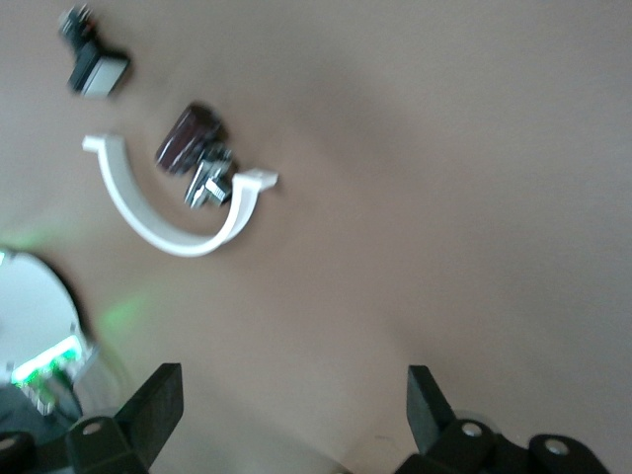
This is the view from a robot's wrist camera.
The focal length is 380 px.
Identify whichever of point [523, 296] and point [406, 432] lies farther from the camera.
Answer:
Point [406, 432] is more distant.
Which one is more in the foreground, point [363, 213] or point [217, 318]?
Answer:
Point [363, 213] is closer to the camera.
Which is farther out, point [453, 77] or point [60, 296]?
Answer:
Probably point [60, 296].
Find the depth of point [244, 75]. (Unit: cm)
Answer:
I'd say 28.6 centimeters.
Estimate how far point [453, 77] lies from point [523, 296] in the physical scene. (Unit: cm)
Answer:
That's roughly 15.3 centimeters.
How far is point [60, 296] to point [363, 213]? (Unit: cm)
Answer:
~43.2 centimeters
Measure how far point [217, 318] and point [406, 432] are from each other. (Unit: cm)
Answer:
About 21.8 centimeters.
